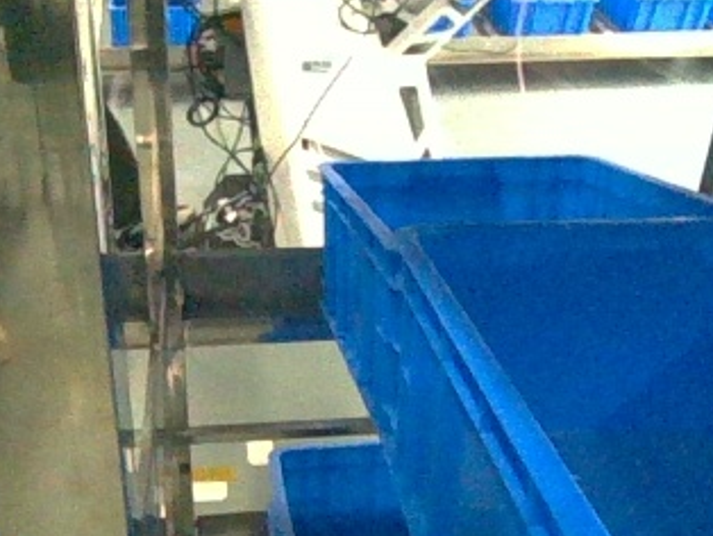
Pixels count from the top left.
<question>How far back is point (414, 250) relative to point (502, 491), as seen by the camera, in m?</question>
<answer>0.20 m.</answer>
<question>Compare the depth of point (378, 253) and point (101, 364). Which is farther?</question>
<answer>Point (378, 253).</answer>
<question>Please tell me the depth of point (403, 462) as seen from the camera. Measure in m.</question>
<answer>0.59 m.</answer>
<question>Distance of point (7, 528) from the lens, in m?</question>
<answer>0.24 m.</answer>
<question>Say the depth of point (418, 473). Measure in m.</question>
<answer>0.54 m.</answer>
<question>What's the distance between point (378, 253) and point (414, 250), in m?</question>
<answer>0.07 m.</answer>
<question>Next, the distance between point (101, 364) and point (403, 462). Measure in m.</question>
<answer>0.39 m.</answer>
